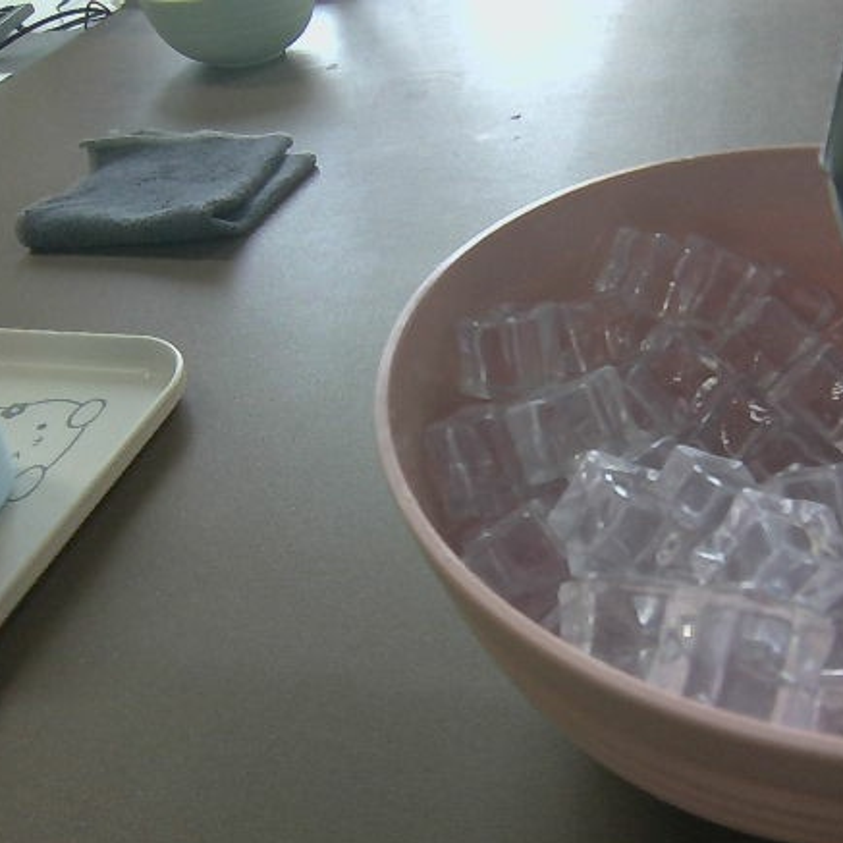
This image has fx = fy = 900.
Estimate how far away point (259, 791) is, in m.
0.233
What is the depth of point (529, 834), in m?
0.218
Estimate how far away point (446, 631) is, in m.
0.266
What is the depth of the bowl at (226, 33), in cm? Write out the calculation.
Physical span ~ 10.3 cm
Edges: (159, 33), (301, 33)
Span in the image = 301 - 159 = 142 px
Depth = focal length * physical span / span in the image = 900 * 10.3 / 142 = 65.3 cm
